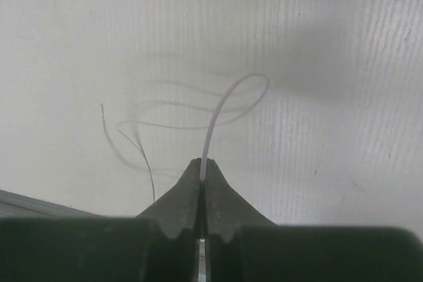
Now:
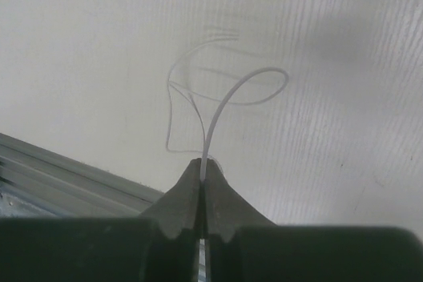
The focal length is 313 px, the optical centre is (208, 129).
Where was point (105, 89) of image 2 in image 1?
[54, 117]
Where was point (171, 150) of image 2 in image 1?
[133, 175]
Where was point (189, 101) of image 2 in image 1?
[143, 120]
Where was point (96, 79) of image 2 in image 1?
[43, 107]
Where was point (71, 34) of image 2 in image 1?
[10, 62]
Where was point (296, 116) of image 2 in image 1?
[258, 123]
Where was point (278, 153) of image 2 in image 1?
[245, 166]
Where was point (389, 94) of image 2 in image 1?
[354, 87]
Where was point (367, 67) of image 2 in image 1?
[326, 60]
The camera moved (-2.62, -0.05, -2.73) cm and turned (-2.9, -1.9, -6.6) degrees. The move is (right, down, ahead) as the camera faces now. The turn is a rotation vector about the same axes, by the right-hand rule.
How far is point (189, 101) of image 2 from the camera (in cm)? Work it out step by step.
Same point in image 1: (143, 120)
Lens distortion: small
With the camera's turn undone = (143, 120) rotated by (2.9, 1.9, 6.6) degrees = (156, 97)
Disparity in x = 156 - 189 = -33 px
Pixels from centre = 156 - 208 = -52 px
Depth = (focal length * move right - pixels from centre * move ahead) / disparity = (313 * (-2.62) - (-52) * (-2.73)) / (-33) = (-820.06 - 141.96) / (-33) = -962.02 / (-33) = 29.2 cm
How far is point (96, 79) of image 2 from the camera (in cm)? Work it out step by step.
Same point in image 1: (43, 107)
Lens distortion: small
With the camera's turn undone = (43, 107) rotated by (2.9, 1.9, 6.6) degrees = (59, 73)
Disparity in x = 59 - 96 = -37 px
Pixels from centre = 59 - 208 = -149 px
Depth = (focal length * move right - pixels from centre * move ahead) / disparity = (313 * (-2.62) - (-149) * (-2.73)) / (-37) = (-820.06 - 406.77) / (-37) = -1226.83 / (-37) = 33.2 cm
